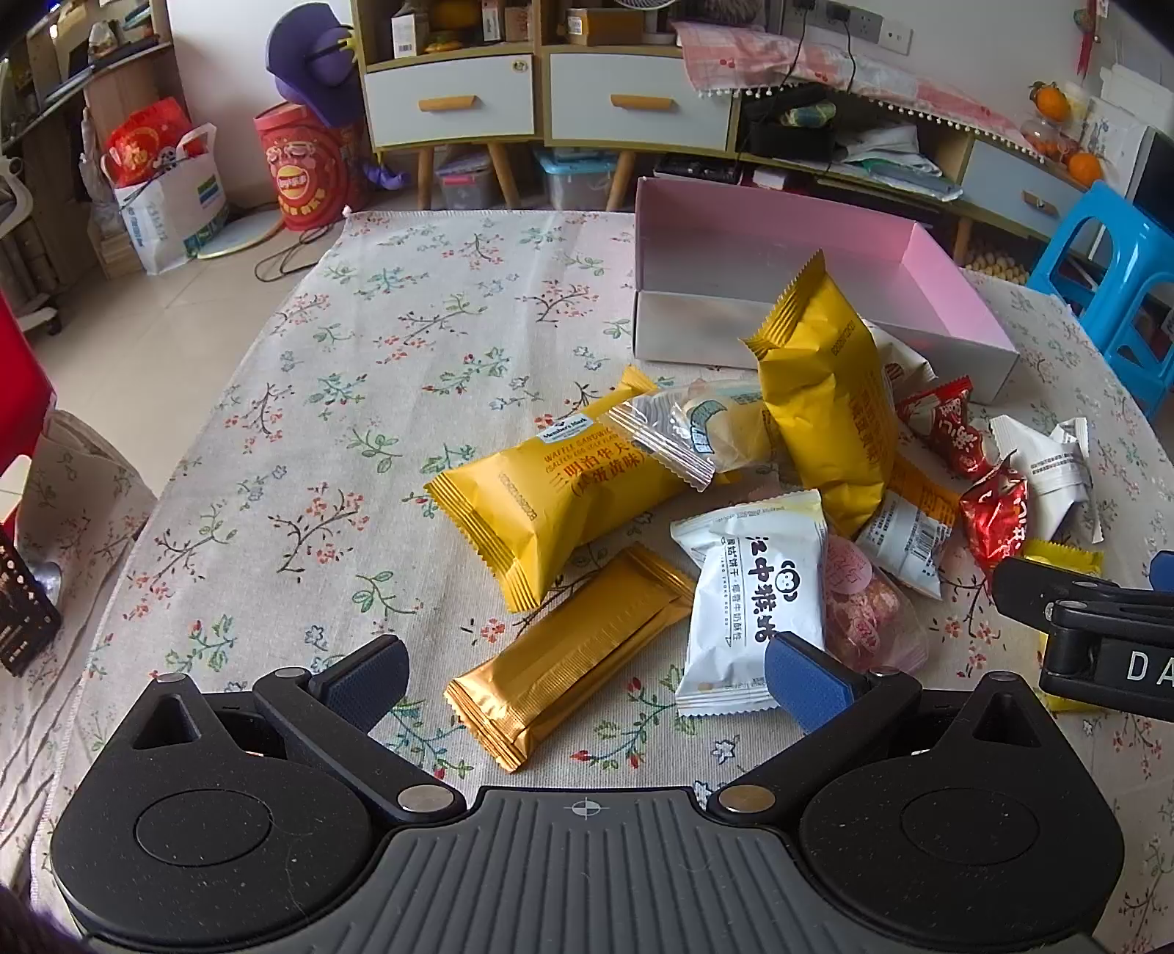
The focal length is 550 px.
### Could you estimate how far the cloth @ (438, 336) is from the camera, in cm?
33.1 cm.

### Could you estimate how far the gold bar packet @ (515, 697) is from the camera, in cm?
18.5 cm.

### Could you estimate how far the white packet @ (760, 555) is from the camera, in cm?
19.4 cm.

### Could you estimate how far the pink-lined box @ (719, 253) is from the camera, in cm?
38.8 cm.

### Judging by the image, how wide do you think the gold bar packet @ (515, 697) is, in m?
Somewhere near 0.033 m.

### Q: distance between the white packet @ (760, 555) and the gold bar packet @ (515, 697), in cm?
About 10.2 cm, straight-line.

